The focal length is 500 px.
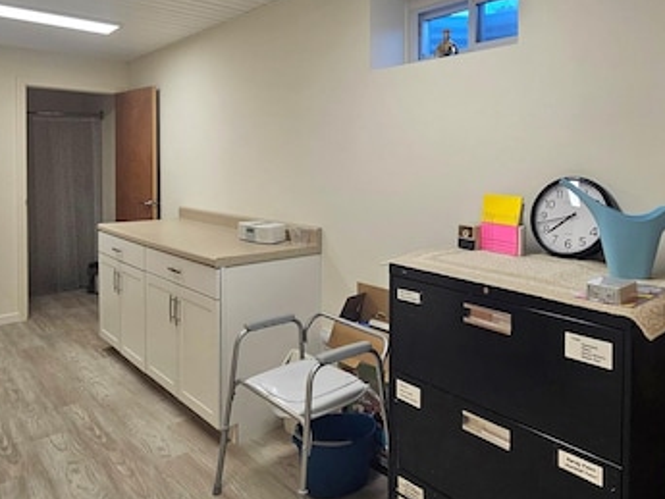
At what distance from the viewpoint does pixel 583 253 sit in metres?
1.70

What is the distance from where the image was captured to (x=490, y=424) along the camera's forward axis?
59.3 inches

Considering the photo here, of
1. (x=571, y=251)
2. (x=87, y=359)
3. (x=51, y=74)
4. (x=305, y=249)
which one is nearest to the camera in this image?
(x=571, y=251)

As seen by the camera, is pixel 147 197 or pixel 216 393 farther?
pixel 147 197

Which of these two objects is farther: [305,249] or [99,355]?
[99,355]

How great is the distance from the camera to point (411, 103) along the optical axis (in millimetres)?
2280

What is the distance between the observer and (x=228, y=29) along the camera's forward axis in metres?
3.49

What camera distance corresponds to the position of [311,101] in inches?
112

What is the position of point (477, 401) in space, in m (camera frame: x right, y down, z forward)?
(0.43, 0.43, 1.53)

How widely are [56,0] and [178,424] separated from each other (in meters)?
2.60

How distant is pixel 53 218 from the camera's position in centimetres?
555

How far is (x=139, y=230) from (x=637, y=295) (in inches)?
127

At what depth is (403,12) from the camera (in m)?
2.51

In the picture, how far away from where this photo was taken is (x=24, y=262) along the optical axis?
4.73 metres

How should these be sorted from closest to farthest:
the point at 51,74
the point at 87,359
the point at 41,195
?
the point at 87,359
the point at 51,74
the point at 41,195

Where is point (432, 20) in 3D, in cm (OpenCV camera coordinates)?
(54, -122, 247)

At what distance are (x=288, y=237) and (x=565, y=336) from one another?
78.1 inches

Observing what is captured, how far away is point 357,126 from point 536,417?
5.47 ft

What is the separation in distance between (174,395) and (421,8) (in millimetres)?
2534

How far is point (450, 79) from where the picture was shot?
2.10 meters

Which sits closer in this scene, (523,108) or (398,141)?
(523,108)

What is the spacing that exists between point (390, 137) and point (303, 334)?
1018mm

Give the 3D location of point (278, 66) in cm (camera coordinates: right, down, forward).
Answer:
(-33, -117, 306)
